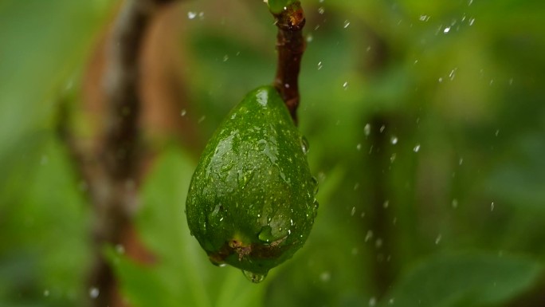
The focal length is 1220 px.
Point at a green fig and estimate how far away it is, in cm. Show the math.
Location: (252, 188)
Endpoints: (245, 273), (265, 86)
Size in the image = √((265 - 245)² + (273 - 86)²) = 188 px
True size ≈ 4.9 cm
Distance = focal length × true size / size in the image = 1220 × 4.9 / 188 = 31.8 cm
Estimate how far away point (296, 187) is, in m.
0.320
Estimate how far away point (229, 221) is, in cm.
31.5
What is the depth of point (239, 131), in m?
0.330
